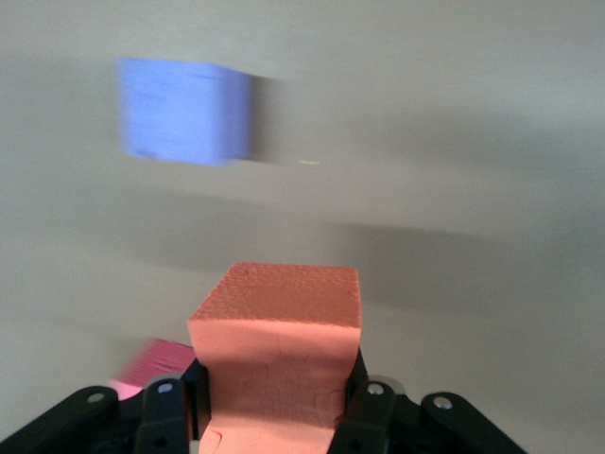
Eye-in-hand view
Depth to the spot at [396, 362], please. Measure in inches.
12.8 inches
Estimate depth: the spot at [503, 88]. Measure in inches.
9.5 inches
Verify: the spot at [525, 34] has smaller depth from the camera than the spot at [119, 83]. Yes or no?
Yes
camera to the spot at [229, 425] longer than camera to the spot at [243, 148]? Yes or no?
No
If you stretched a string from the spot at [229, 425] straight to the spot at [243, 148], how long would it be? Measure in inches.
7.5 inches
